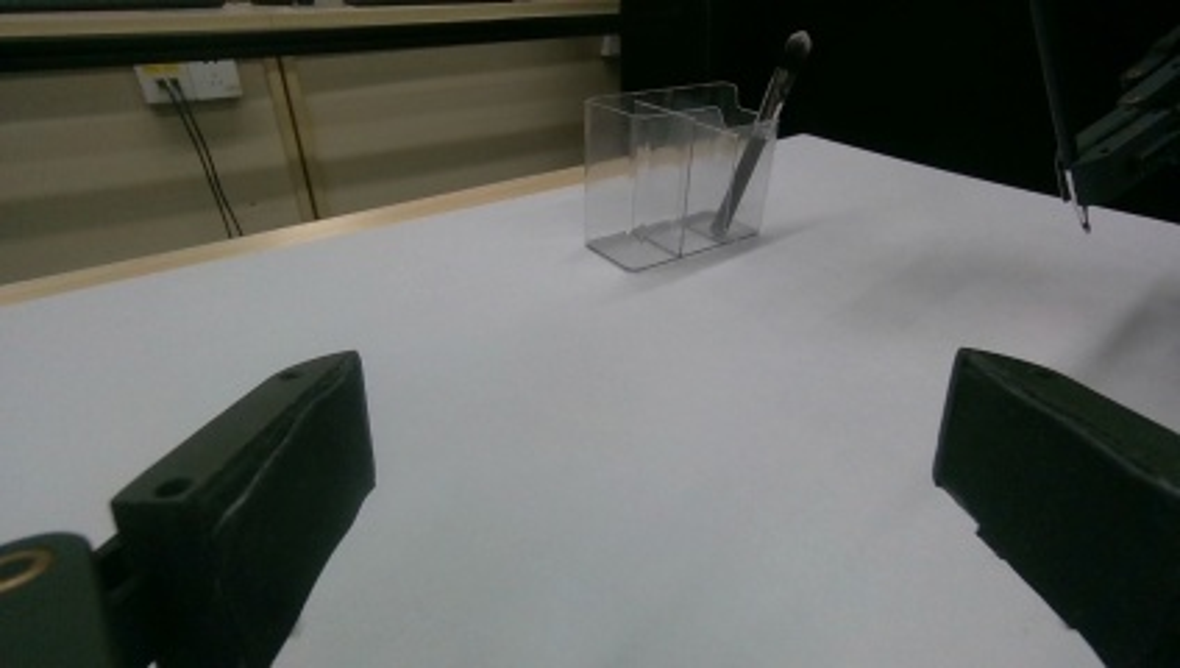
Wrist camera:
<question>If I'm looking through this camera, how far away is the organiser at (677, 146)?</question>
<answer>36.8 cm</answer>
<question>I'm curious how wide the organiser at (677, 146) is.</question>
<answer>13.0 cm</answer>
